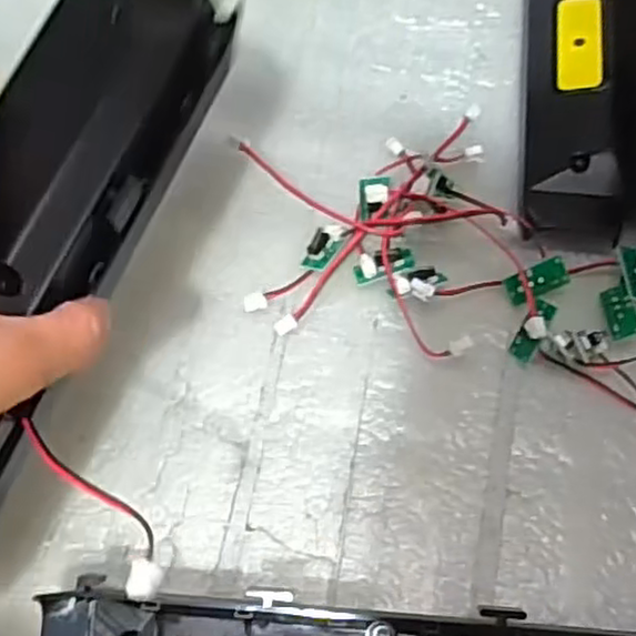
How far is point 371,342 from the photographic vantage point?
36.8 cm

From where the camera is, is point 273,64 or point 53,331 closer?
point 53,331

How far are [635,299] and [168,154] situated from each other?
217 millimetres

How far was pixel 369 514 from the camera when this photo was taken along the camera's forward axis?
13.02 inches

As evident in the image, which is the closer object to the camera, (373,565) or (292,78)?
(373,565)

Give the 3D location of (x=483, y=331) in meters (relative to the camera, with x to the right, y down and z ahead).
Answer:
(0.079, 0.007, 0.366)

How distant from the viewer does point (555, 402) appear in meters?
0.35

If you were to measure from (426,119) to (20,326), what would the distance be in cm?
25.6

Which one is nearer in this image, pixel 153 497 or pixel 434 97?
pixel 153 497

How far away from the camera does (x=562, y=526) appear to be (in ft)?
1.06

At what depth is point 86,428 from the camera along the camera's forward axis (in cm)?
35.5

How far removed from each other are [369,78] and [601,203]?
14.5cm

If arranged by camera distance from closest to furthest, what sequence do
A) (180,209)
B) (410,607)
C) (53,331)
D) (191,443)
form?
(53,331)
(410,607)
(191,443)
(180,209)

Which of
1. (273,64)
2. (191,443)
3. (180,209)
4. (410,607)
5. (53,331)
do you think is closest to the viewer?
(53,331)

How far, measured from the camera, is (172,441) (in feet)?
1.15

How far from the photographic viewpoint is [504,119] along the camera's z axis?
16.59 inches

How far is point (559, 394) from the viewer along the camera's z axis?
350mm

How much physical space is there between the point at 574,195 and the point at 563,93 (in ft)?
0.19

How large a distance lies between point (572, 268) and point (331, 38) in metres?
0.19

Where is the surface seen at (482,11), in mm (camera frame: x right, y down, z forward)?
(93, -168, 455)

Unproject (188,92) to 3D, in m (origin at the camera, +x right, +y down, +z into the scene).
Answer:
(-0.047, -0.080, 0.300)

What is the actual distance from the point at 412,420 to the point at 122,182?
0.16 m

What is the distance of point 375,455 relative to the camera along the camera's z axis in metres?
0.34
